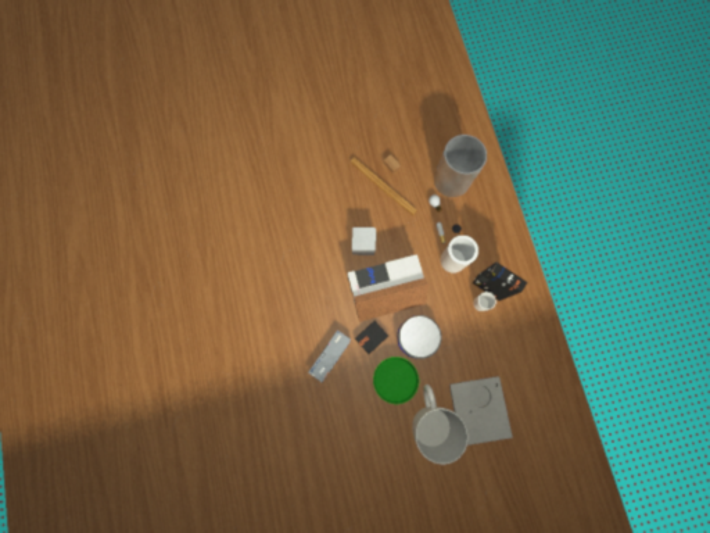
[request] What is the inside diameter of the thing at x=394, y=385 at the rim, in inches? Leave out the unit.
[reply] 3.4
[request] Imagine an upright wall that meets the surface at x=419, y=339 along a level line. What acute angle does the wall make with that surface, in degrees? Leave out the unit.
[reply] 90
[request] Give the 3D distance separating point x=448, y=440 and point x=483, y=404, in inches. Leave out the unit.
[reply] 3.9
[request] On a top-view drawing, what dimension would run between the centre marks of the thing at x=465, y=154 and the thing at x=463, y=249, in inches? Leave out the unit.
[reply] 7.1
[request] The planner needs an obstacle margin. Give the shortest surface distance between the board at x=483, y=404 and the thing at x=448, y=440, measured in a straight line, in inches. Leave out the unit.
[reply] 0.4
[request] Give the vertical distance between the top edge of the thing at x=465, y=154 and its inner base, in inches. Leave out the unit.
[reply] 4.7
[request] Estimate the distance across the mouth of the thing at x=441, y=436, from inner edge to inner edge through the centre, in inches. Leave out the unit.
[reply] 3.4
